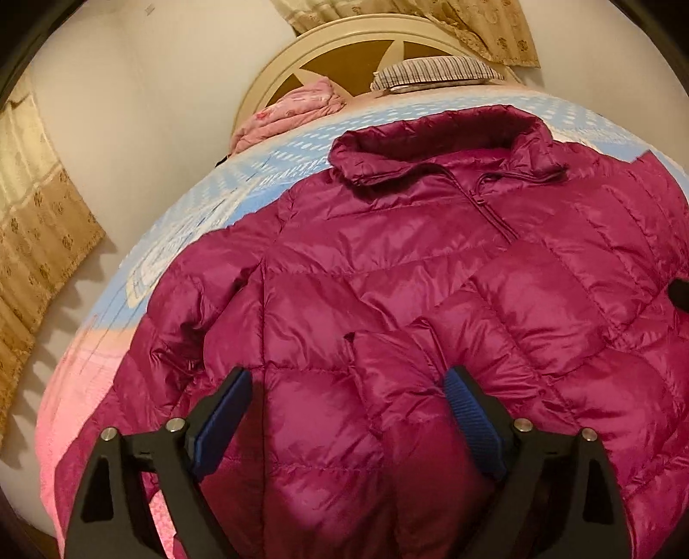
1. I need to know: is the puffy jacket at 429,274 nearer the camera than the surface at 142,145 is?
Yes.
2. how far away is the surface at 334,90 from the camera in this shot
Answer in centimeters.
That's 111.8 centimeters.
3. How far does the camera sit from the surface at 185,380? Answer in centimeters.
I'd say 14.0 centimeters.
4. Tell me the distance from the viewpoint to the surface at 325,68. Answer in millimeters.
Estimated at 1053 millimeters.
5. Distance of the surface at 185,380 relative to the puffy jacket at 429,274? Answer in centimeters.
Around 15.7 centimeters.
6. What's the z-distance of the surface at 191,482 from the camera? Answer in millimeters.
Roughly 42 millimeters.
